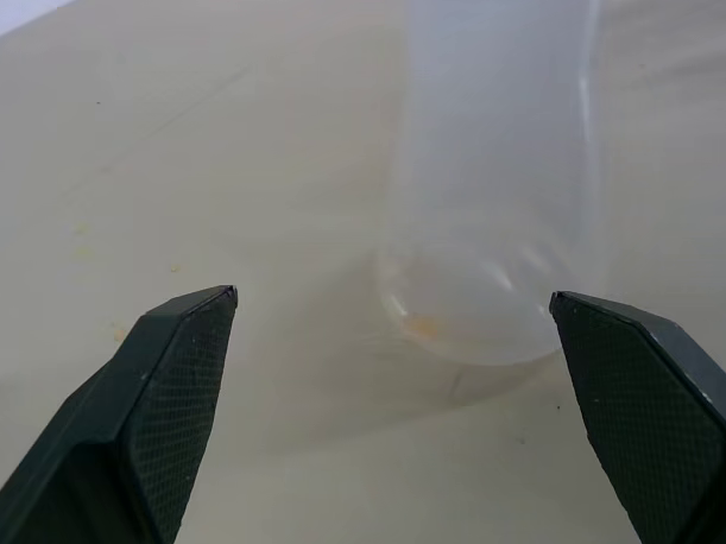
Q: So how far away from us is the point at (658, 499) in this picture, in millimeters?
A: 67 millimeters.
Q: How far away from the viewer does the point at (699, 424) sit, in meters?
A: 0.060 meters.
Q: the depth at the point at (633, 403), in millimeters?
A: 73 millimeters.
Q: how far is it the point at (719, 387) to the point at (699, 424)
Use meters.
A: 0.006 meters.
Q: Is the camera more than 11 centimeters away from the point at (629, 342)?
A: No.
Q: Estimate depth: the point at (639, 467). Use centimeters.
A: 7.1 centimeters.
